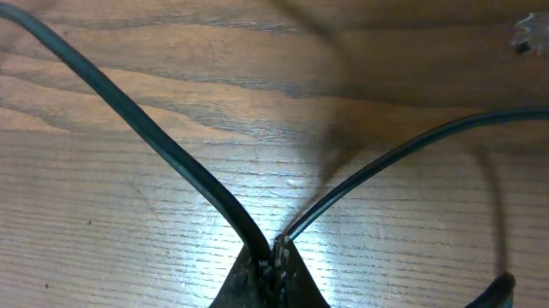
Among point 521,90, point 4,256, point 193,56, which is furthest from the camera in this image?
point 4,256

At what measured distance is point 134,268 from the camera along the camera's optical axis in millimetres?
166

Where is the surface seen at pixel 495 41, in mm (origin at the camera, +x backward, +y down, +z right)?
(-118, -42, 81)

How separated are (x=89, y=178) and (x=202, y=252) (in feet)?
0.237

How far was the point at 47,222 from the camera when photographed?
0.173 meters

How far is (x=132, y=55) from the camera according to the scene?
0.480ft

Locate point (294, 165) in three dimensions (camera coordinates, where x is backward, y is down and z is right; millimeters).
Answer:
(-140, 5, 9)

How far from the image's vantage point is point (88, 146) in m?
0.159

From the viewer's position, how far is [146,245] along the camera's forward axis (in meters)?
0.162

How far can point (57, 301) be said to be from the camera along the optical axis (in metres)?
0.181

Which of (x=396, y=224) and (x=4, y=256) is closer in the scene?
(x=396, y=224)

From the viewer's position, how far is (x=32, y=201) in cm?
17.2

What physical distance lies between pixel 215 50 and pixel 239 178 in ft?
0.192

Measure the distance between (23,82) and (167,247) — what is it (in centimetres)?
11.6

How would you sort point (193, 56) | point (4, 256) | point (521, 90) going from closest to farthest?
point (521, 90) < point (193, 56) < point (4, 256)

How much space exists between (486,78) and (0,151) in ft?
0.792

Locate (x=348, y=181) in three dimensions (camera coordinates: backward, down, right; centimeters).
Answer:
(-13.7, 1.2, 3.2)

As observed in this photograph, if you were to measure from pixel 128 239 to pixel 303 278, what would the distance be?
12.6 cm

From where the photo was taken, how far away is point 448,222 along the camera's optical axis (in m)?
0.132

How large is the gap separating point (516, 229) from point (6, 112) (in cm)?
25.1

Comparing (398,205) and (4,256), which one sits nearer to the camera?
(398,205)

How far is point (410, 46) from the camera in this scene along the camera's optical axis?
0.124 metres

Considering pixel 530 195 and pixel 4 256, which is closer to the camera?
pixel 530 195
